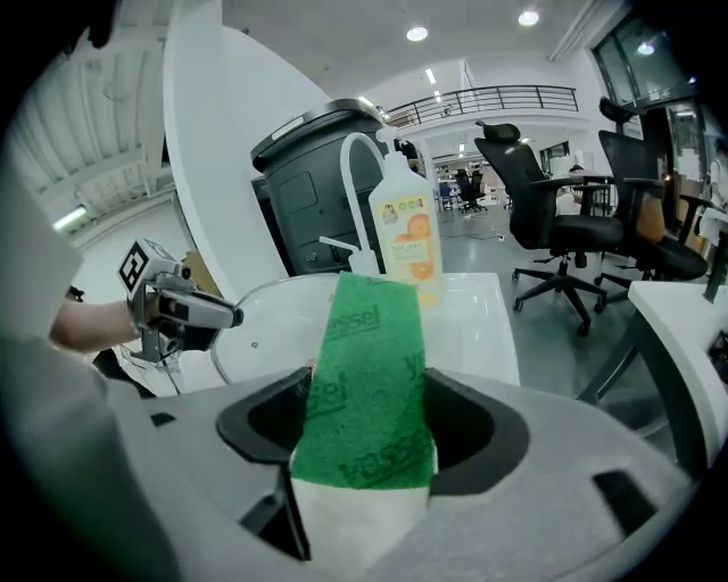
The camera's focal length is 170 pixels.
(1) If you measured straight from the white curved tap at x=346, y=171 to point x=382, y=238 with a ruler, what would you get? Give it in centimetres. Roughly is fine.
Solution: It's about 14 centimetres.
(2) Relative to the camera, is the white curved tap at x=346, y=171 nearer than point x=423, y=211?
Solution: no
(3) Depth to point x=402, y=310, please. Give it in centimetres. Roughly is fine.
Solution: 13 centimetres, roughly.
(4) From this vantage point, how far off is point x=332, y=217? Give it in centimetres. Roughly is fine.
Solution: About 59 centimetres from the camera.
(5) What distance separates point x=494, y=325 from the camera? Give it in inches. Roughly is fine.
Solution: I'd estimate 8 inches.
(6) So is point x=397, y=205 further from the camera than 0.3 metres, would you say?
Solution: no
